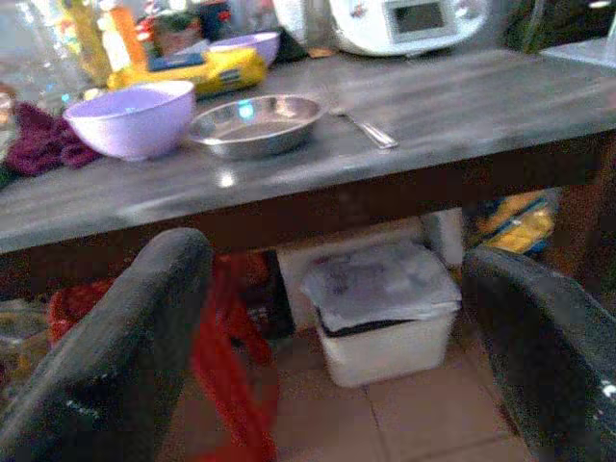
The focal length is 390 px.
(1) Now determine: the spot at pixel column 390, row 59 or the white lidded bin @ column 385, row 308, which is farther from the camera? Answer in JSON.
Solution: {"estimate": "white lidded bin @ column 385, row 308"}
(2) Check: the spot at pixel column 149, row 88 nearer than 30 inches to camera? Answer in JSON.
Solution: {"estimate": true}
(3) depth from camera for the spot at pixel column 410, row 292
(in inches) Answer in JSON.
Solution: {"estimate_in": 32}
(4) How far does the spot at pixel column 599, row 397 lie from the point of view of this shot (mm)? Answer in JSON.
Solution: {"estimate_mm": 57}
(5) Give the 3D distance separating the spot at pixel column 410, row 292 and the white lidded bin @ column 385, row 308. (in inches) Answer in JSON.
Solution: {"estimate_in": 3}
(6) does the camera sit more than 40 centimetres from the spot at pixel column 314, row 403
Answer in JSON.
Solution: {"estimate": true}
